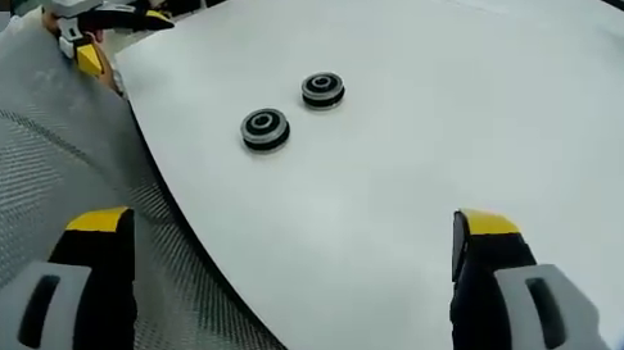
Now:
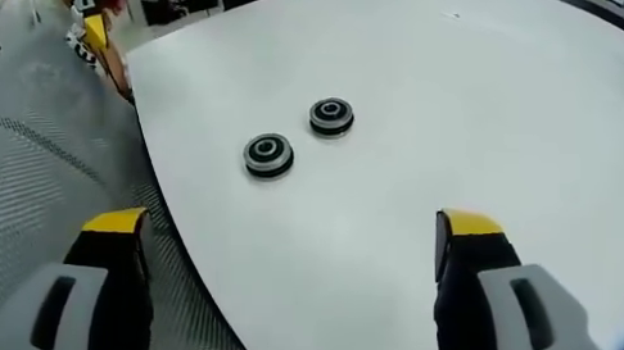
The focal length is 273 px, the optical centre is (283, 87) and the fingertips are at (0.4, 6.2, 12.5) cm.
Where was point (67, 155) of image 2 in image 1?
[66, 144]
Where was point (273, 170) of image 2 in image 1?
[270, 142]
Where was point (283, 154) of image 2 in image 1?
[278, 127]
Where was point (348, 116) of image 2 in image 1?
[339, 87]
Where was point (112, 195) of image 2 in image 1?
[112, 182]
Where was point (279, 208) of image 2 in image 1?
[277, 182]
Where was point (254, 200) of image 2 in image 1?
[253, 174]
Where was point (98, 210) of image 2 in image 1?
[90, 201]
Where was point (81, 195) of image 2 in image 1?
[79, 180]
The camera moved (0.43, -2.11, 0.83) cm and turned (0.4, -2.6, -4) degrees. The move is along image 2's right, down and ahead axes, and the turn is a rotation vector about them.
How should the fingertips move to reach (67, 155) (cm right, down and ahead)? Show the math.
Match in image 1: (66, 144)
Lens distortion: too large to triangulate
Depth by eye ~ 17.4 cm
Right of the camera ~ -18.6 cm
Down from the camera ~ 5.9 cm
Offset = (right, down, depth) - fingertips = (-18.6, 5.9, 17.4) - (0.4, 6.2, 12.5) = (-19.0, -0.3, 4.9) cm
If I closed now, would that point be between the fingertips? no
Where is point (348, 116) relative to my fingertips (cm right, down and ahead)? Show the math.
Match in image 1: (339, 87)
Lens distortion: small
With the camera's turn undone = (339, 87) rotated by (-0.4, 2.6, 4) degrees = (352, 93)
Parallax in y = 93 - 116 = -23 px
Pixels from centre = 93 - 87 = 6 px
Depth = (focal length * move down - pixels from centre * move ahead) / parallax = (273 * (-2.11) - 6 * 0.83) / (-23) = (-576.03 - 4.98) / (-23) = -581.01 / (-23) = 25.3 cm
Right of the camera = (x - centre x) * depth / focal length = (348 - 283) * 25.3 / 273 = 6.0 cm
Down from the camera = (y - centre y) * depth / focal length = (116 - 87) * 25.3 / 273 = 2.7 cm
Offset = (right, down, depth) - fingertips = (6.0, 2.7, 25.3) - (0.4, 6.2, 12.5) = (5.6, -3.5, 12.8) cm
If I closed now, would that point be between the fingertips? no
